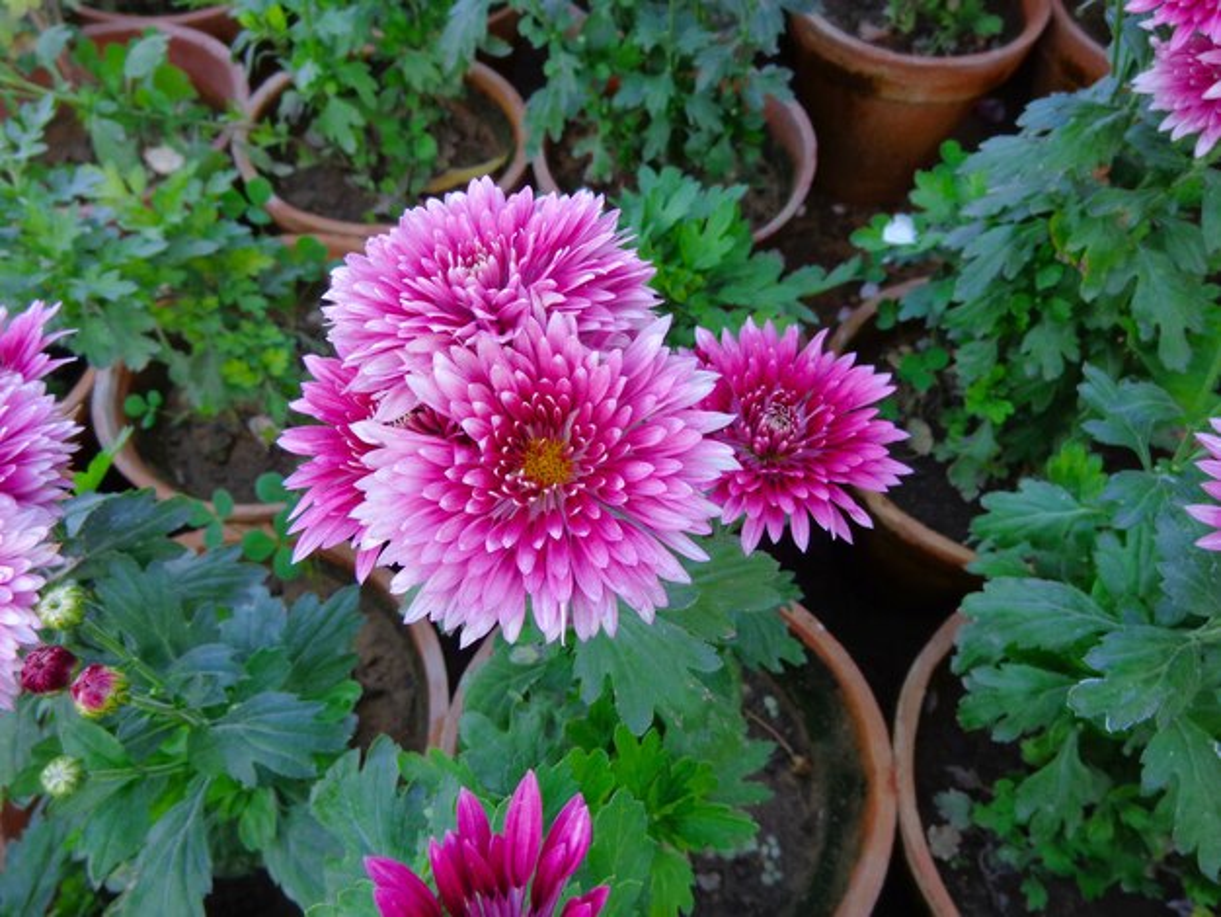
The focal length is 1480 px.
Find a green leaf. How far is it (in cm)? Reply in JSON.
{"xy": [266, 738], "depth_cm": 61.7}
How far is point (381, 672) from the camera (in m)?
0.824
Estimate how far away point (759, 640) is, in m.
0.676
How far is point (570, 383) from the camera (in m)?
0.511
